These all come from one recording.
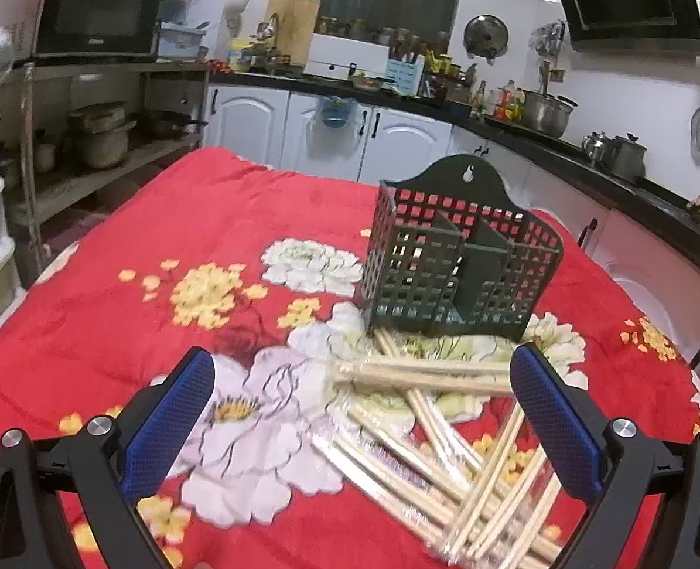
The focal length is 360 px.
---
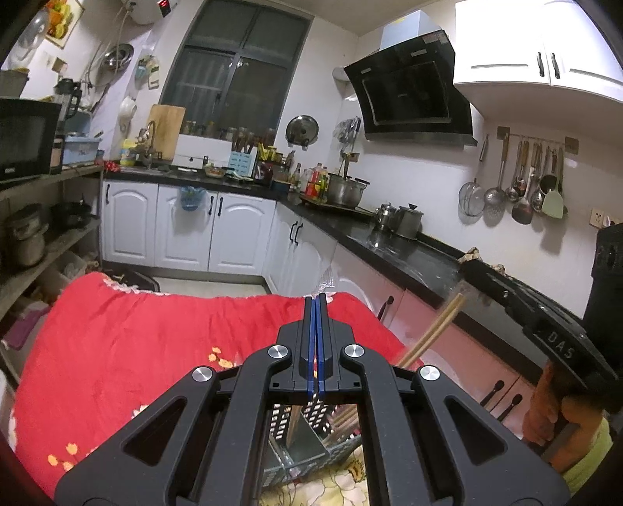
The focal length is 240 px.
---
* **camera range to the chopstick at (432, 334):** 0.158 m.
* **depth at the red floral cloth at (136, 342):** 0.324 m.
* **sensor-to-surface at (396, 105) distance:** 1.185 m.
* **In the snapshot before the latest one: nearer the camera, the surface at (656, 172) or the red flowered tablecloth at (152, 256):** The red flowered tablecloth at (152, 256).
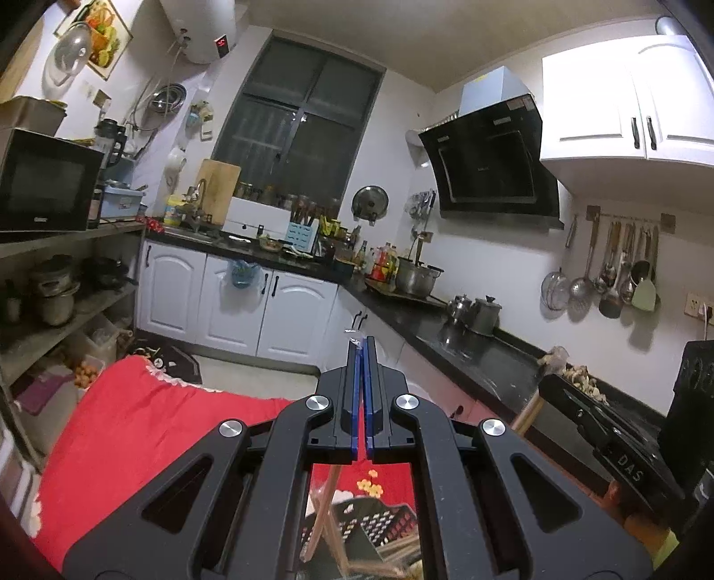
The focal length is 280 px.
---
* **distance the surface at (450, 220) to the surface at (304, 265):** 1.000 m.
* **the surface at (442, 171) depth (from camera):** 1.545 m.
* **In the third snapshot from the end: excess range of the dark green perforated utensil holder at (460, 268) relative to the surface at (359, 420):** 0.071 m.
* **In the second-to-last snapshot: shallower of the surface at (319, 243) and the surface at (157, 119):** The surface at (319, 243).
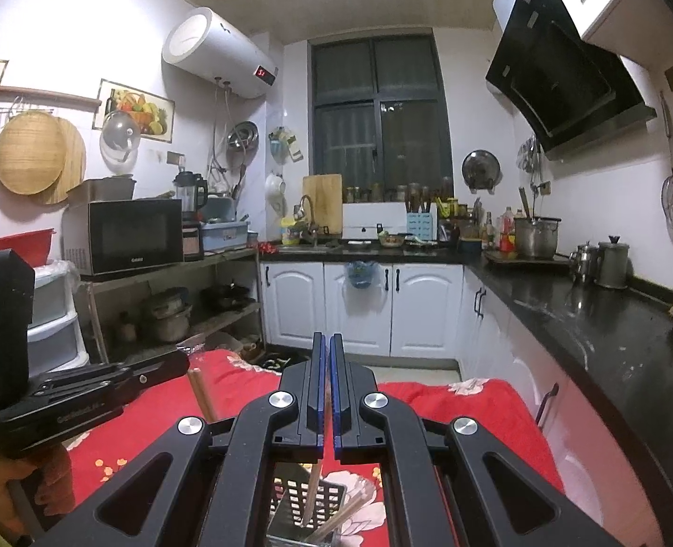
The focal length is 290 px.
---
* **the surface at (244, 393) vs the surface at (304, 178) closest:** The surface at (244, 393).
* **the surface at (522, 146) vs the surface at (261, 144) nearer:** The surface at (522, 146).
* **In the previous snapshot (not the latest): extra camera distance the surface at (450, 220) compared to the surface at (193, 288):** 0.304 m.
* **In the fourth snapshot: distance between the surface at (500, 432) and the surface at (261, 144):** 2.201 m.
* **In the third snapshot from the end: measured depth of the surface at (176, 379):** 0.292 m.
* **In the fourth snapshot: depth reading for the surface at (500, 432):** 0.385 m.
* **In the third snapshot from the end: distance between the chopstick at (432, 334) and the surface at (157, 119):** 2.205 m.
